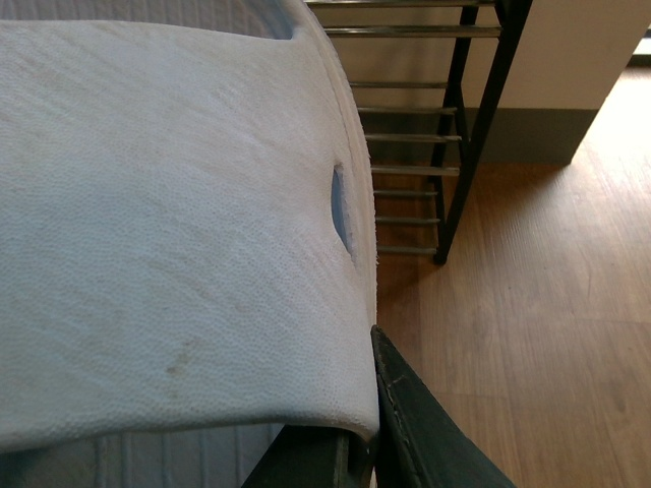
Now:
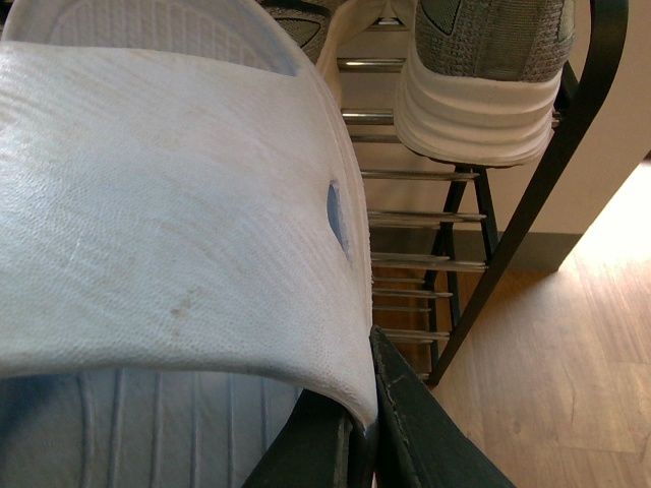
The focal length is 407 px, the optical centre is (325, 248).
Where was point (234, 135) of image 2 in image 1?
moved
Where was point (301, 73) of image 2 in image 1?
moved
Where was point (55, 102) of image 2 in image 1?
moved
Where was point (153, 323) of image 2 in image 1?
moved
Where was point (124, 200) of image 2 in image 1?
moved
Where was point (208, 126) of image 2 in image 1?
moved
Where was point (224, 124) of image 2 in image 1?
moved
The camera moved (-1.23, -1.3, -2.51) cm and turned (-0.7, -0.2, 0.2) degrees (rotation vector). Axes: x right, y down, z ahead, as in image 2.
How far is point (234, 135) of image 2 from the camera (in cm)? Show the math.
Same point in image 1: it moved, so can't triangulate
Depth ~ 7.1 cm
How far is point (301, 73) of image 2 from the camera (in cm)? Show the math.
Same point in image 1: it moved, so can't triangulate
Depth ~ 10.0 cm
